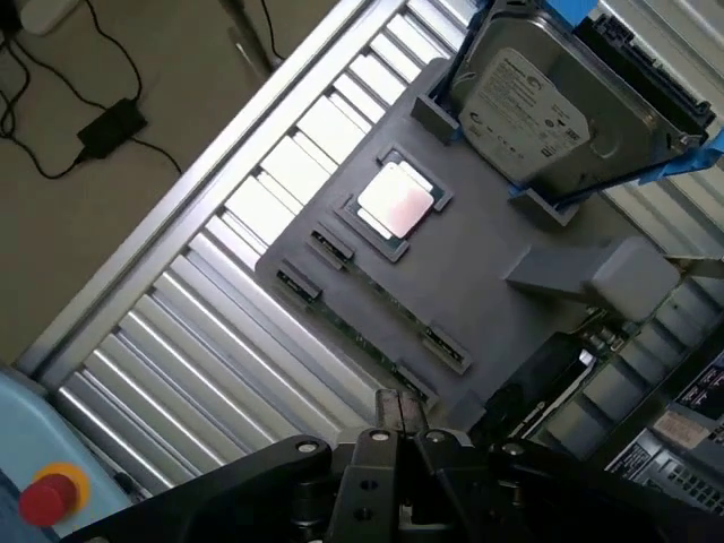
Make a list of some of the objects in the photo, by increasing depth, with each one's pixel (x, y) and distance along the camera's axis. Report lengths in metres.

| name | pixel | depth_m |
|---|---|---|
| black plastic part | [606, 36] | 0.173 |
| gray plastic block | [628, 276] | 0.185 |
| silver CPU processor | [556, 109] | 0.209 |
| black plastic part | [556, 364] | 0.263 |
| red emergency stop button | [48, 500] | 0.274 |
| gray plastic block | [425, 110] | 0.290 |
| gray plastic block | [544, 216] | 0.293 |
| gray plastic block | [436, 306] | 0.323 |
| black plastic part | [127, 484] | 0.324 |
| gray plastic block | [639, 360] | 0.333 |
| gray plastic block | [610, 390] | 0.334 |
| gray plastic block | [574, 428] | 0.335 |
| black plastic part | [123, 119] | 1.152 |

